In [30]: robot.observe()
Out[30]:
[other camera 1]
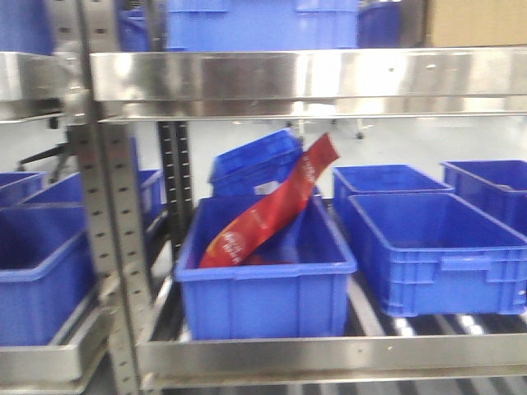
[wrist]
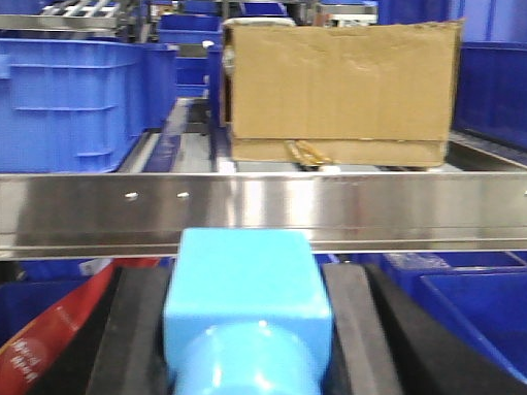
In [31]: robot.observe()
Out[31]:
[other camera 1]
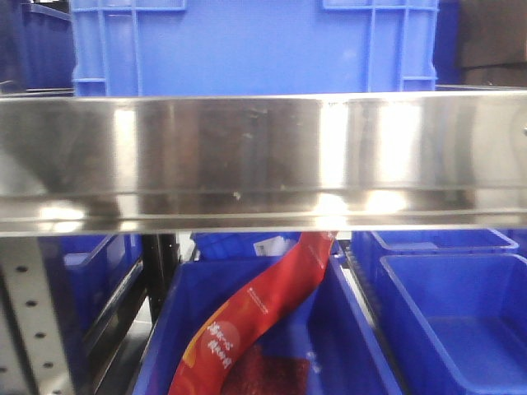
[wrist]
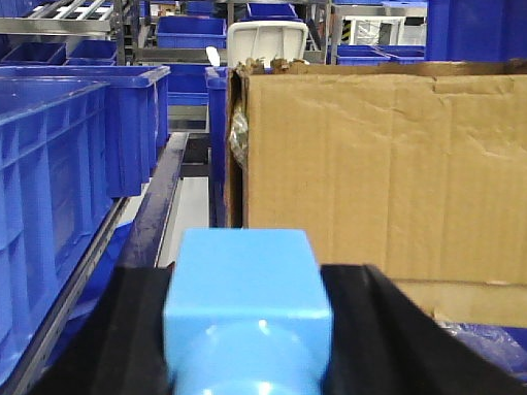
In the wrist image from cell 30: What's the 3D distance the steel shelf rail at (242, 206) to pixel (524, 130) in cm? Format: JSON {"answer_cm": 53.8}
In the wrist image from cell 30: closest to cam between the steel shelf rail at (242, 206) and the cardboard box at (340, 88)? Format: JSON {"answer": "steel shelf rail"}
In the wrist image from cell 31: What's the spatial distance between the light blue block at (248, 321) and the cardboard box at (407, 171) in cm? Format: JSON {"answer_cm": 32.4}
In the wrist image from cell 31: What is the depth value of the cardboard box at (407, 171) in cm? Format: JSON {"answer_cm": 38.9}
